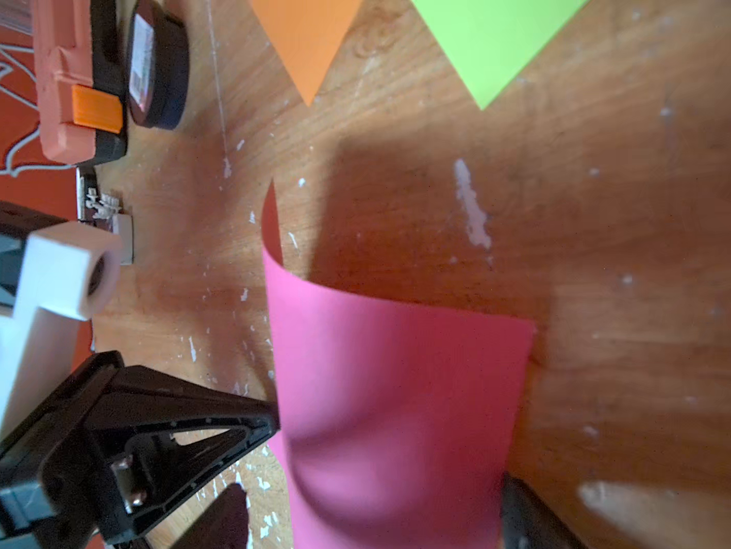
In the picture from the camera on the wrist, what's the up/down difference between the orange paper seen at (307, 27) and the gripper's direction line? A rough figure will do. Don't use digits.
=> Up twelve centimetres
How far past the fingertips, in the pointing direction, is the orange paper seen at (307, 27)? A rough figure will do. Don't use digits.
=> Thirteen centimetres
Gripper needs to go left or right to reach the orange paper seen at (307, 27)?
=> Left
